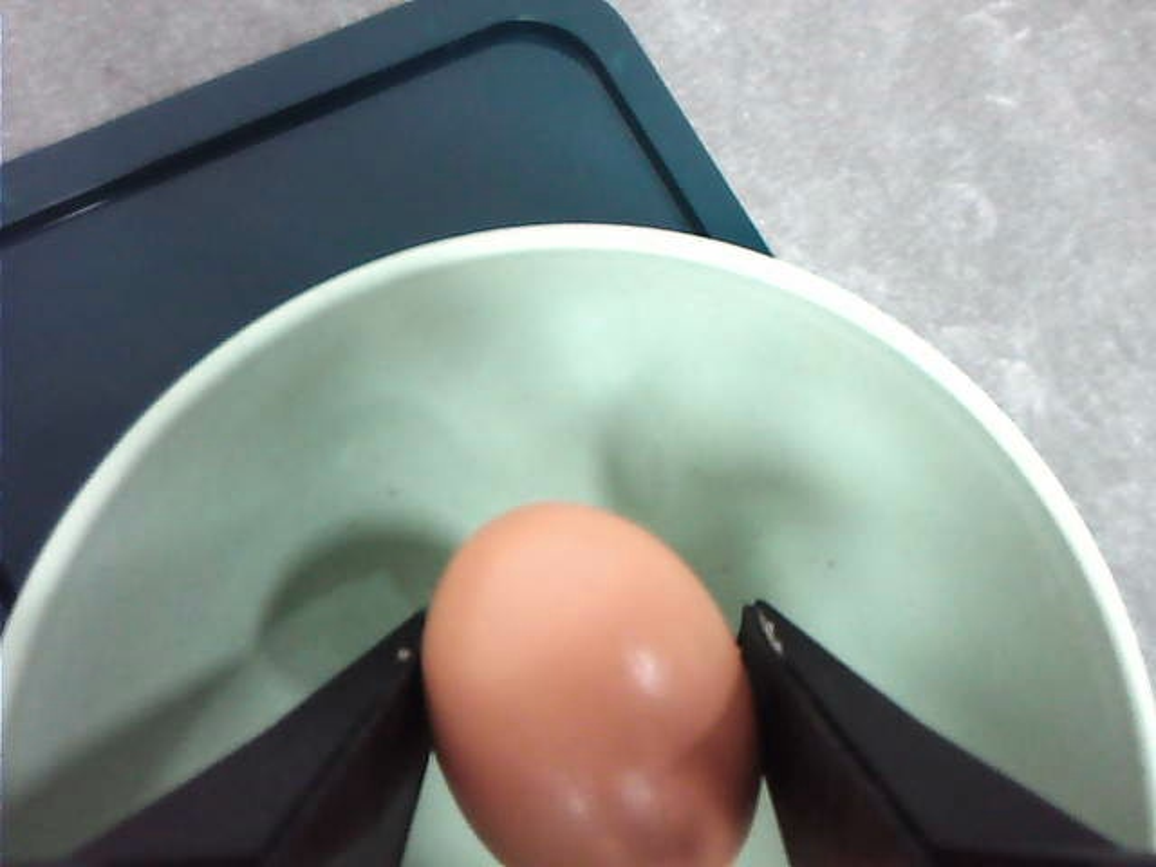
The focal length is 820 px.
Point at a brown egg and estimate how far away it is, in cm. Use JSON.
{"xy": [587, 690], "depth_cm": 10.0}
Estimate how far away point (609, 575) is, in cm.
10.9
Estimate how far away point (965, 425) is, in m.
0.109
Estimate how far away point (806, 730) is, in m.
0.096
